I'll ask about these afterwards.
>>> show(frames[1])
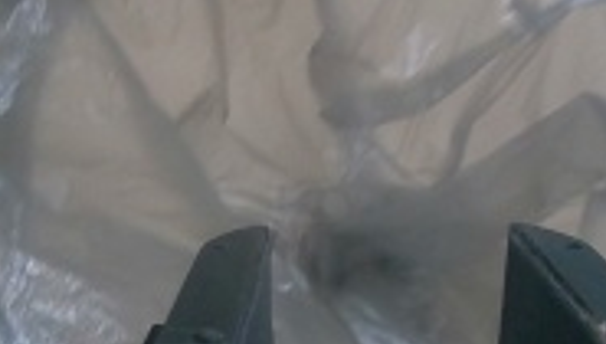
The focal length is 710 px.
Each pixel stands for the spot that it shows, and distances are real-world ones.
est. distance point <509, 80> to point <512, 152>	2 centimetres
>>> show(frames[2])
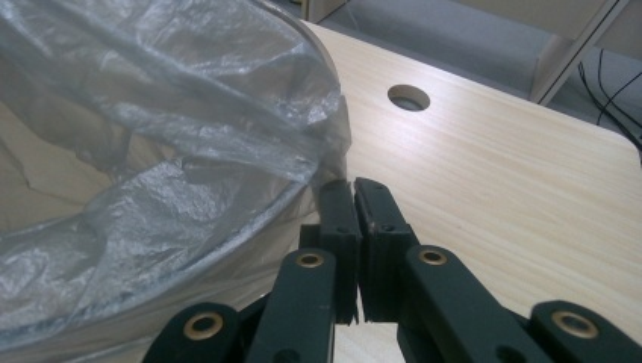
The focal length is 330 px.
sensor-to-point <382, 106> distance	37 centimetres
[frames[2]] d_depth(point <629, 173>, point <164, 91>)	16 centimetres
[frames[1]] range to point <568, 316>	8 centimetres
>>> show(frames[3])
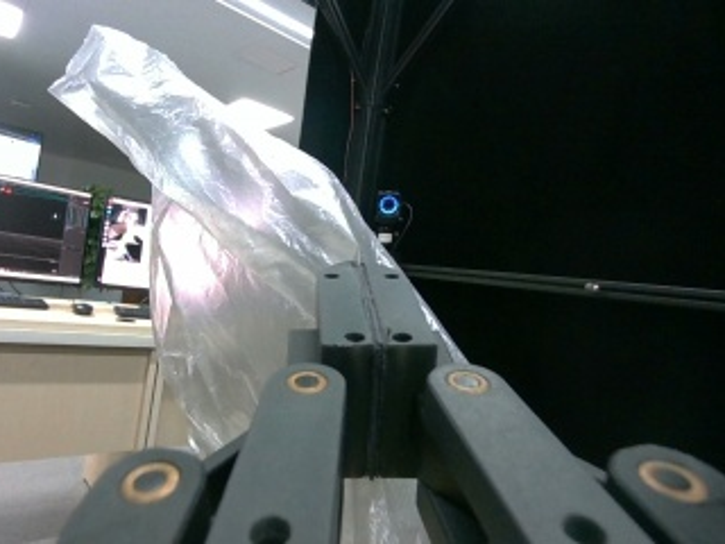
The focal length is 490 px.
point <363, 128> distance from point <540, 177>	61 centimetres
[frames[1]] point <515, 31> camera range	17 centimetres
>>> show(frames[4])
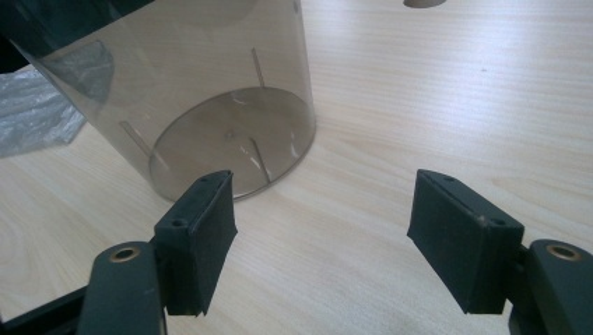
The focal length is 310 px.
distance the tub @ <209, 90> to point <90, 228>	15 centimetres
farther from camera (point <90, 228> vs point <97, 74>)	point <90, 228>
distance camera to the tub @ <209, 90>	15 centimetres
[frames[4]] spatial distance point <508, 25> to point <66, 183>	43 centimetres
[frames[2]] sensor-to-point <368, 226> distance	8 centimetres
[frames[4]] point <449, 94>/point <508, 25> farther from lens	point <508, 25>
